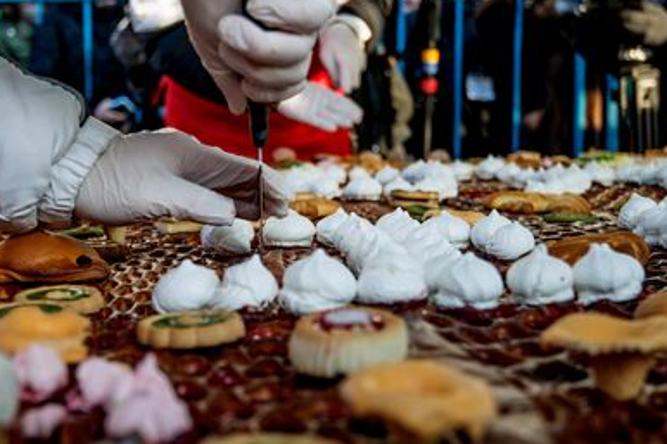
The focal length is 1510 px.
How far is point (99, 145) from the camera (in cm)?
142.2
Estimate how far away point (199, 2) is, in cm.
139.3
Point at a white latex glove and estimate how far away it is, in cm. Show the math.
Position in the image: (175, 182)
Edge pixels: (85, 178), (282, 187)
Apparent size = sqrt((282 - 85)^2 + (187 - 178)^2) = 197 px
True size ≈ 18.7 cm
Distance from the camera = focal length * true size / apparent size = 1510 * 18.7 / 197 = 143.3 cm
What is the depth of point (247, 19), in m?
1.352
